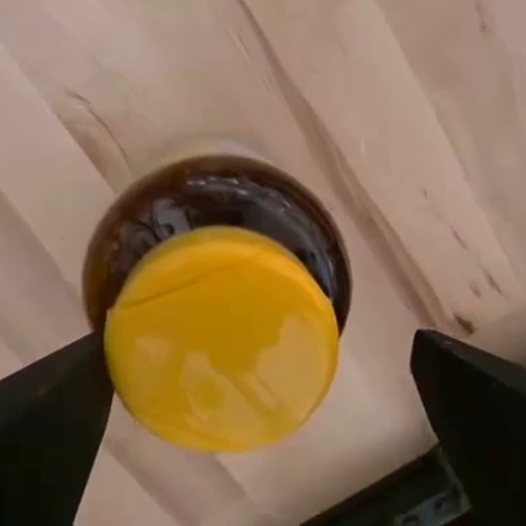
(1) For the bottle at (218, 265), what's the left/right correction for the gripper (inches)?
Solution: Left 0.5 inches.
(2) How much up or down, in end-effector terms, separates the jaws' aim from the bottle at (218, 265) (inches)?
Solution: Up 1.0 inches.
